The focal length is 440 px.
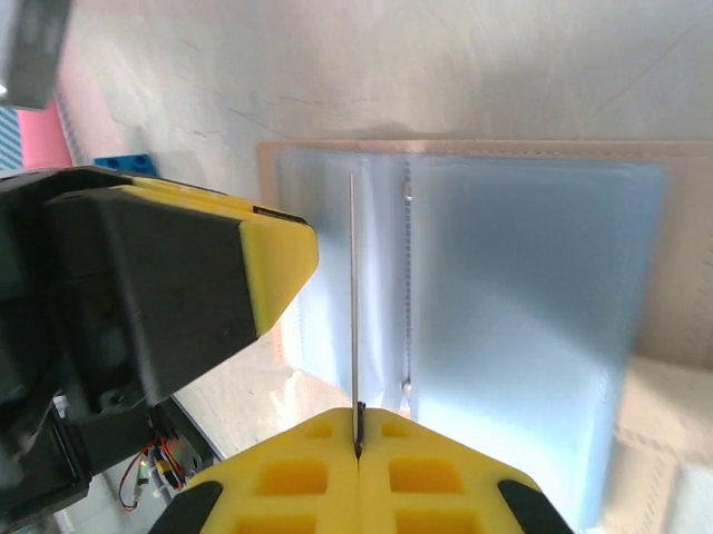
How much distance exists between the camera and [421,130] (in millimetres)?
133

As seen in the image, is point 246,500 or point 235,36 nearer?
point 246,500

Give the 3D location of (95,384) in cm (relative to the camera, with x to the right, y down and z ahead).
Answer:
(-7.2, 3.3, 12.2)

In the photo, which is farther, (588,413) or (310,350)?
(310,350)

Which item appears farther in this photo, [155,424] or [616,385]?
[155,424]

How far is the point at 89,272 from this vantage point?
0.366 ft

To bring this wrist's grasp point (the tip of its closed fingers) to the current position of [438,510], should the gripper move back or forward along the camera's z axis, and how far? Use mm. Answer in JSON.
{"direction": "back", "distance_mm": 36}

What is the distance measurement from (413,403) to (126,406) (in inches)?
3.85

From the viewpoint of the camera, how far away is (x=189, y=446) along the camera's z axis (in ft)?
1.142

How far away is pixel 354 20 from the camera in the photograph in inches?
5.50

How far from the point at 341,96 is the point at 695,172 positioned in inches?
4.14

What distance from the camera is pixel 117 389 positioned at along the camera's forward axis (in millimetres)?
125

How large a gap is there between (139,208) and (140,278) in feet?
0.059

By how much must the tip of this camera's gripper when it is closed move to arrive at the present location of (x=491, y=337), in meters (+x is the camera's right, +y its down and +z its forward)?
(0.041, -0.014, 0.040)

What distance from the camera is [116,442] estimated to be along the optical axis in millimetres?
361

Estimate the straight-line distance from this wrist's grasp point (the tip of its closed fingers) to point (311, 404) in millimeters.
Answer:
132

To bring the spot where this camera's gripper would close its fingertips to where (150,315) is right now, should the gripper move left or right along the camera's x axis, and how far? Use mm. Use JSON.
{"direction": "left", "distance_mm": 54}

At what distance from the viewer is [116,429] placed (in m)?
0.362

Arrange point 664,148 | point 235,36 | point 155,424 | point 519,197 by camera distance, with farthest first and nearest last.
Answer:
point 155,424, point 235,36, point 519,197, point 664,148

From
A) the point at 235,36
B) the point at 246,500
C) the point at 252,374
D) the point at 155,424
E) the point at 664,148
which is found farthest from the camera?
the point at 155,424

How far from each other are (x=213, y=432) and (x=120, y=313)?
24.4cm

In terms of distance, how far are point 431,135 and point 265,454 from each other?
10.0cm

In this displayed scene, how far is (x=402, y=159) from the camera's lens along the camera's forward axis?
141 millimetres

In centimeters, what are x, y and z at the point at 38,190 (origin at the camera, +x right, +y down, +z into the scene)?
(-8.2, -2.0, 11.3)

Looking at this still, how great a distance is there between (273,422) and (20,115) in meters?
0.324

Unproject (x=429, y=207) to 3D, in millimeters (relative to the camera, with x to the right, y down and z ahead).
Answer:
(25, -19, 138)

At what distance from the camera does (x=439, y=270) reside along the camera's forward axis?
141mm
